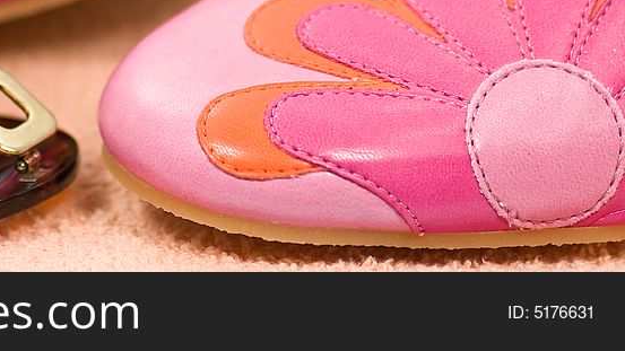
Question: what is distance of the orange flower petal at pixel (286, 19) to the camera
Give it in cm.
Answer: 33.2 centimetres

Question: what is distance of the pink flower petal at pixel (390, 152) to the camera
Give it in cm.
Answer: 30.9 centimetres

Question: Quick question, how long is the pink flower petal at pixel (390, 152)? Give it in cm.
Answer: 4.2 centimetres

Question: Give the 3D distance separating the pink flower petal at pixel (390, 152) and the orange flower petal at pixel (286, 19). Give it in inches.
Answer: 1.4 inches

